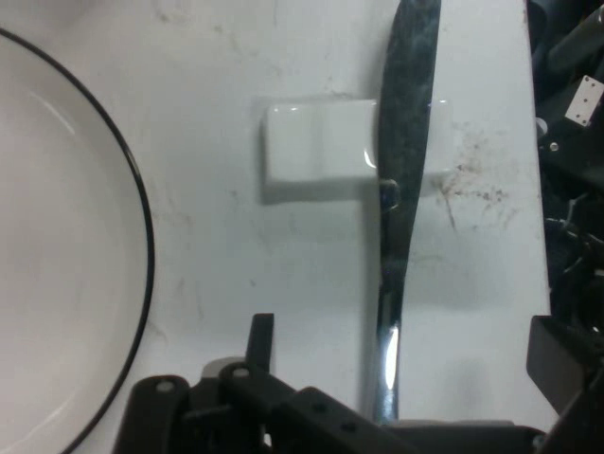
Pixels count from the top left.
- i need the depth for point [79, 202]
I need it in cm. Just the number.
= 22.3
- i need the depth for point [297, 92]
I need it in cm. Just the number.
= 22.8
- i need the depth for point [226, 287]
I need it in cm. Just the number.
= 22.4
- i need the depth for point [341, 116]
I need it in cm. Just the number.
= 21.6
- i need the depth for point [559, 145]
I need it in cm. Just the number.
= 51.4
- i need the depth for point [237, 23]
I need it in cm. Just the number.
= 23.0
